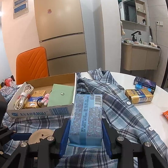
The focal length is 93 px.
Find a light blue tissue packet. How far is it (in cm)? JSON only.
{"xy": [87, 119], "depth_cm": 11.1}
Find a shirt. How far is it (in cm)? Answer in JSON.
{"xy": [123, 112], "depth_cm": 19.6}
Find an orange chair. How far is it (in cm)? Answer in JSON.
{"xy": [30, 66], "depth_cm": 60.0}
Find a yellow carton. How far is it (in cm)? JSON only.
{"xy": [138, 97], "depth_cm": 23.8}
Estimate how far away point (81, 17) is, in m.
0.728
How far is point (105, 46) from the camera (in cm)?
102.5
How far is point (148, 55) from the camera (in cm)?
110.4
